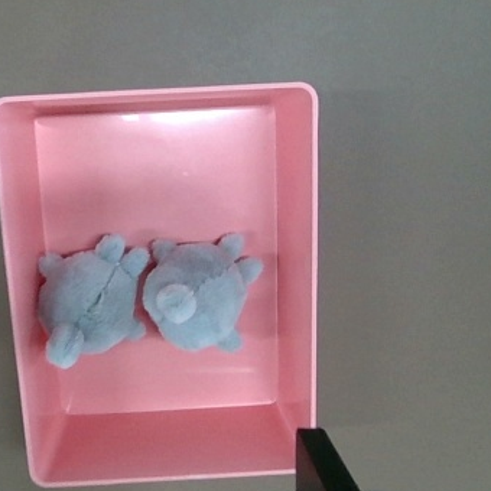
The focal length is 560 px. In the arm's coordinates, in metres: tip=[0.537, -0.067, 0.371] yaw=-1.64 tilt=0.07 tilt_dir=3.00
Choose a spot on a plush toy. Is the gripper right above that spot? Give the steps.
Plush toy: pixel (88, 288)
Spot straight below the gripper: (154, 227)
Gap right in the picture ≈ -0.055 m
Gap up in the picture ≈ -0.041 m
Picture right, in the arm's axes = (cos(yaw), sin(yaw)) = (cos(-1.64), sin(-1.64)) = (-0.069, -0.998)
Picture up, in the arm's axes = (-sin(yaw), cos(yaw)) = (0.998, -0.069)
Move = gap right · picture right + gap up · picture up = -0.055 · (-0.069, -0.998) + (-0.041) · (0.998, -0.069) = (-0.037, 0.058) m
Target = tip + move = (0.537, -0.067) + (-0.037, 0.058) = (0.500, -0.009) m
Distance to move = √((-0.037)² + 0.058²) = 0.069 m
Lined up (within 0.02 m)? 0.069 ≥ 0.02, so no
